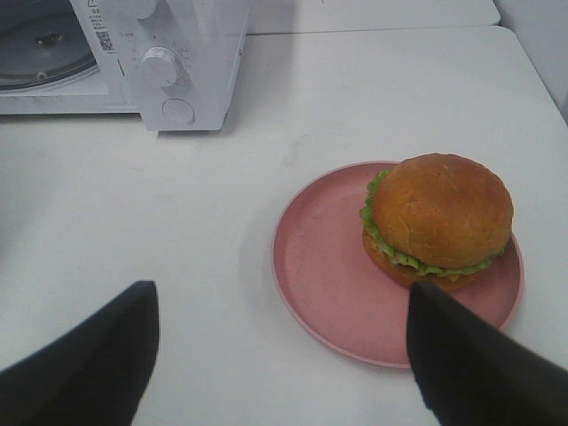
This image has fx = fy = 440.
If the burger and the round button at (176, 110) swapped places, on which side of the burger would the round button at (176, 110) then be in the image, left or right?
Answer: Right
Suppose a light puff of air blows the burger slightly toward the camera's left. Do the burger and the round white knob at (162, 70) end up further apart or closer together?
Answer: Closer together
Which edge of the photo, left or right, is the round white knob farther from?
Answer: Right
